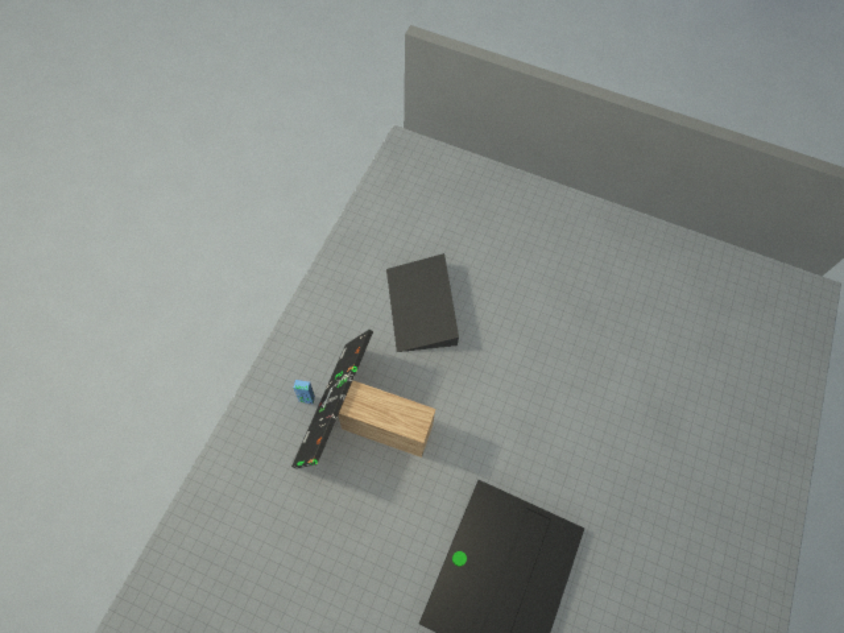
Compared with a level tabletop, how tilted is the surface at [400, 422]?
~0 deg
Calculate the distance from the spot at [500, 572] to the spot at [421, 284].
~37 centimetres
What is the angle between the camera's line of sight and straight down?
~26 deg
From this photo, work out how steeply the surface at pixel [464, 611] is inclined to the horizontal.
~0 deg
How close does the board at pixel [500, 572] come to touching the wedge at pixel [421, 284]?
~18 centimetres
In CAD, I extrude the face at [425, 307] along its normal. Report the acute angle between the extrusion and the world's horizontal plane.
~71 deg
